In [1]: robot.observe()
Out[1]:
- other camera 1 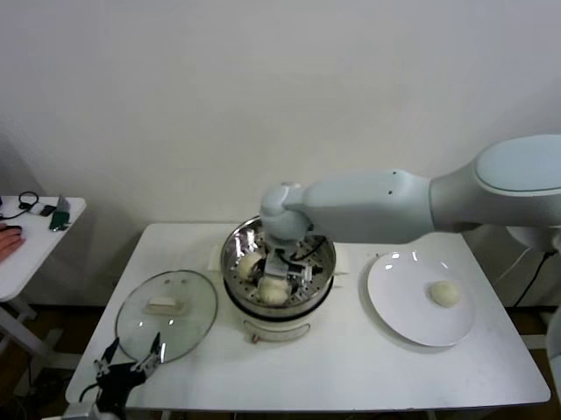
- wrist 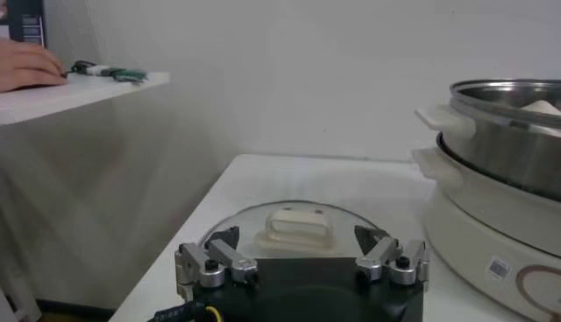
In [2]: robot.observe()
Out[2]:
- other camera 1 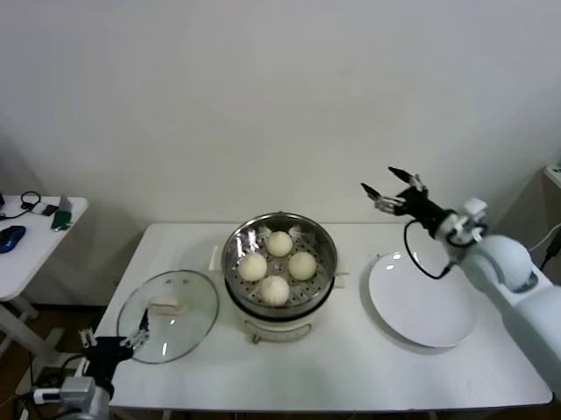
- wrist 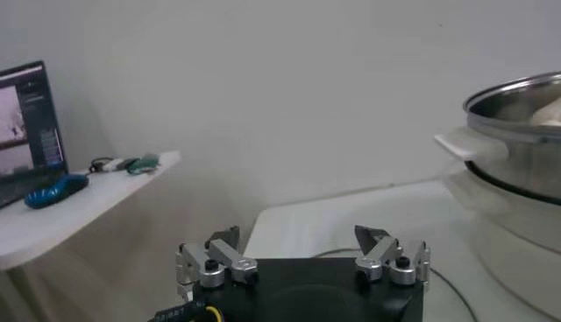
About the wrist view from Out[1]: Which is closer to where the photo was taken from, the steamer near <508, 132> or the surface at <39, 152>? the steamer near <508, 132>
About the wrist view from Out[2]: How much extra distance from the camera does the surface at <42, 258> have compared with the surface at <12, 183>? 12.3 inches
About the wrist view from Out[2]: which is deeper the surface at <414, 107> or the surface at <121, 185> the surface at <414, 107>
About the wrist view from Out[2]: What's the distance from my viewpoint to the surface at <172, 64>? 25.6 inches
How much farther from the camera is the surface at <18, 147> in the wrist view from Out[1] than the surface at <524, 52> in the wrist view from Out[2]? 11.7 inches
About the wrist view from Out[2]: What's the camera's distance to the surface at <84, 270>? 34.9 inches
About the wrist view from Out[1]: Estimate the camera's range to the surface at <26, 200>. 36.6 inches
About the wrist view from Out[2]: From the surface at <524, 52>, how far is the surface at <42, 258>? 53.8 inches
